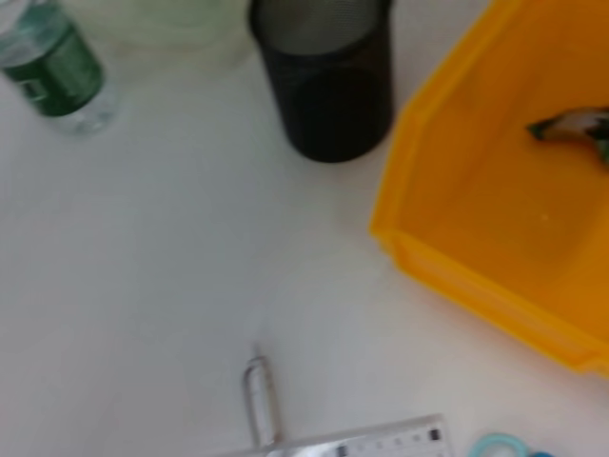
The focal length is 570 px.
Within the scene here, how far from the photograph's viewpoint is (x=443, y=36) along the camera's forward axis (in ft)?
1.420

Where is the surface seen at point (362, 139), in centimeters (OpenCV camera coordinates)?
(3.4, -6.0, 38.2)

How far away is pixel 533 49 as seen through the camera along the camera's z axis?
13.34 inches

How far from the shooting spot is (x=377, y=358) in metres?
0.334

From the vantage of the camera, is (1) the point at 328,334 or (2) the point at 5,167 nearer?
(1) the point at 328,334

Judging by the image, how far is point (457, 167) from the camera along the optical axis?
33.3 centimetres

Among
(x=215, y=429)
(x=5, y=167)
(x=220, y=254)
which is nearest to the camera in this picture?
(x=215, y=429)

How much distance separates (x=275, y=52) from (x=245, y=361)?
17.9cm

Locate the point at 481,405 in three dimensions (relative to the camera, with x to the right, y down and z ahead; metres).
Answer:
(0.092, 0.095, 0.314)

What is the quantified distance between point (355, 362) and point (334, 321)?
28 millimetres

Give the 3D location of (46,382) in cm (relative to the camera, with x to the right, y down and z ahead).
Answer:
(-16.4, 9.4, 36.1)

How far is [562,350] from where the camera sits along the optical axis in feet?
0.931

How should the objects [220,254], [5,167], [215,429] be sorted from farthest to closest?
[5,167], [220,254], [215,429]

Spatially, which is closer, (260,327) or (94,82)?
(260,327)

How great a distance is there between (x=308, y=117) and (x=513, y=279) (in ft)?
0.513

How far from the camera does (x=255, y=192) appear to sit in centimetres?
39.9

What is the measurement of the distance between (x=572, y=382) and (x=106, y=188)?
0.328 m

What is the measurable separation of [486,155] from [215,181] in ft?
0.605

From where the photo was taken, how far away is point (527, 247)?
0.345 metres

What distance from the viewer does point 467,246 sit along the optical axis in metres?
0.352

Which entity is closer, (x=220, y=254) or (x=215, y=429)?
(x=215, y=429)

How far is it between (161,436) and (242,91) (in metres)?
0.251

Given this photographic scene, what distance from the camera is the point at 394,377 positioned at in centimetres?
32.8
